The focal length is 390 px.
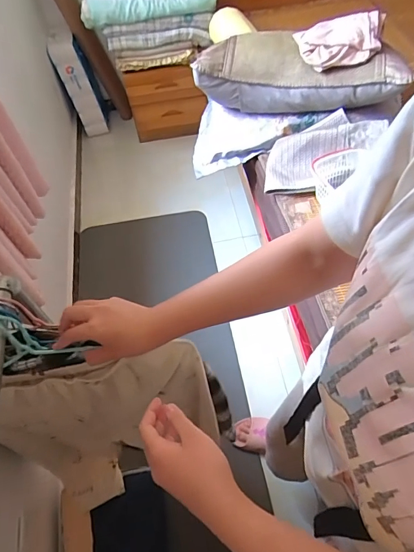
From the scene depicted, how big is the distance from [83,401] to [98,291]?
3.556ft

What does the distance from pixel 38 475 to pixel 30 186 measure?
72.3cm

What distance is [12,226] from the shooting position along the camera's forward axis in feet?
2.356

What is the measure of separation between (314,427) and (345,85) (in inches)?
39.94

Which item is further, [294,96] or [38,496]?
[294,96]

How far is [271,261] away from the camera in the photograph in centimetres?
47.0

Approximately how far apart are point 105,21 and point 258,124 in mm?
887

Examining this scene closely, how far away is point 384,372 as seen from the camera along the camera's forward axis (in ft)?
0.904

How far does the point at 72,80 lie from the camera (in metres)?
1.893

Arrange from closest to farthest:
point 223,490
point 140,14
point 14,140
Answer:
1. point 223,490
2. point 14,140
3. point 140,14

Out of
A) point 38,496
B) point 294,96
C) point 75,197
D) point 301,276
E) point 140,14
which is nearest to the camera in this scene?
point 301,276

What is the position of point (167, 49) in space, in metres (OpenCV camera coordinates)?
(-0.167, -0.967, 1.653)

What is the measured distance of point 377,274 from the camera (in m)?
0.291

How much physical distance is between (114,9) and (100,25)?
8.7 centimetres

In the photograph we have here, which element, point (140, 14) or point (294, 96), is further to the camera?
point (140, 14)

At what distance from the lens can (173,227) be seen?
5.826 ft

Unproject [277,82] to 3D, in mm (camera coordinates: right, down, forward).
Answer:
(215, -587, 1186)

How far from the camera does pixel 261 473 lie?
47.92 inches

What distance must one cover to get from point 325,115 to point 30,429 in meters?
1.167

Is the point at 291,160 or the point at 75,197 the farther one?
the point at 75,197

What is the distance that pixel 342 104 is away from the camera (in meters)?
1.192

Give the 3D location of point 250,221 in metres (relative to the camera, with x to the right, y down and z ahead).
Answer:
(0.196, -0.247, 1.769)

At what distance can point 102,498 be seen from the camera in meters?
1.072
